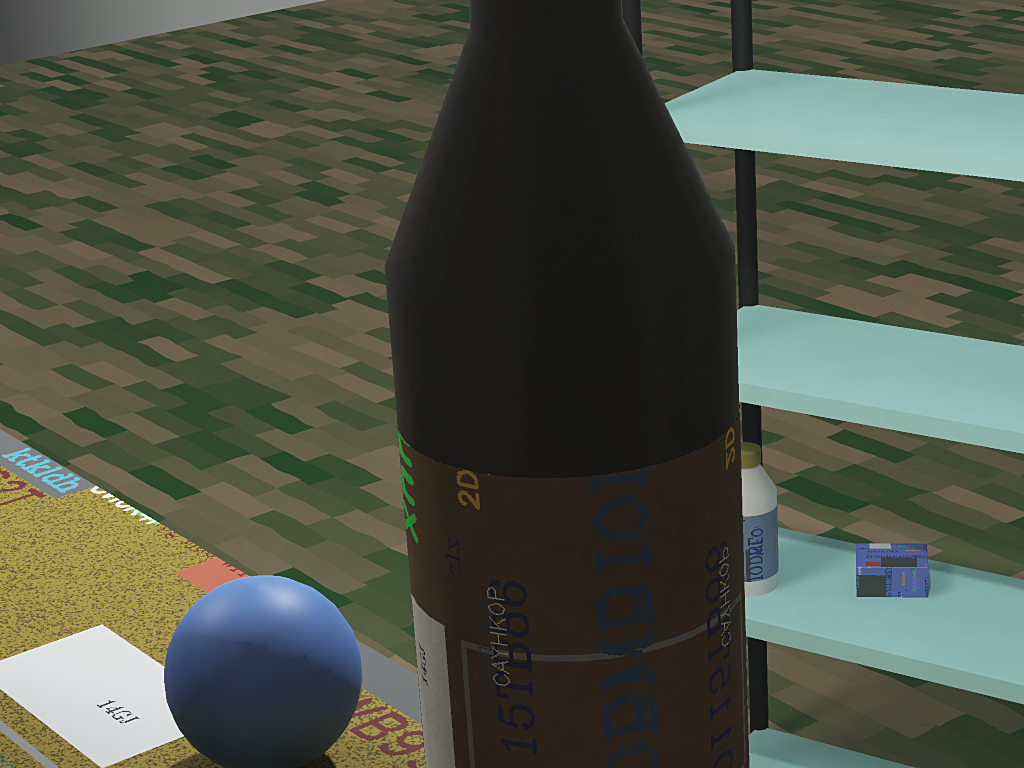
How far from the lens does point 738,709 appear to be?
528 millimetres

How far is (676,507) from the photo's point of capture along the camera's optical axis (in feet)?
1.618

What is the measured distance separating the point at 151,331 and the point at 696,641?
128.16 inches

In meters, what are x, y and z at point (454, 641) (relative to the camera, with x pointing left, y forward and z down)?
(0.013, 0.510, 0.056)

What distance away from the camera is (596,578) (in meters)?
0.492

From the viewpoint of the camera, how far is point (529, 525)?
0.489 m

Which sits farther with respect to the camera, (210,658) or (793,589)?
(793,589)

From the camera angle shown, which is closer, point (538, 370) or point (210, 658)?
point (538, 370)

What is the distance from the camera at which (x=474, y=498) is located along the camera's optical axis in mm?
492

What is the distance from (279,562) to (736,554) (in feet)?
7.776

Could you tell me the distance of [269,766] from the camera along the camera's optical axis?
0.658 meters

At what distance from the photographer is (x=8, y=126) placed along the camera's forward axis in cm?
503.8

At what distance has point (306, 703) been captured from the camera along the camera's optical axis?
649mm

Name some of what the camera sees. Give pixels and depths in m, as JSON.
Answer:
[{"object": "ball", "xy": [263, 674], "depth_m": 0.645}]

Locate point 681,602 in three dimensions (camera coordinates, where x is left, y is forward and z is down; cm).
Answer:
(-3.6, 50.1, 4.7)

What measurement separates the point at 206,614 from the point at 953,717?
1847 millimetres

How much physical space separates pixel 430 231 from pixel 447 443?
4.5 cm

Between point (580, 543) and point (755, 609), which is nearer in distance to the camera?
point (580, 543)
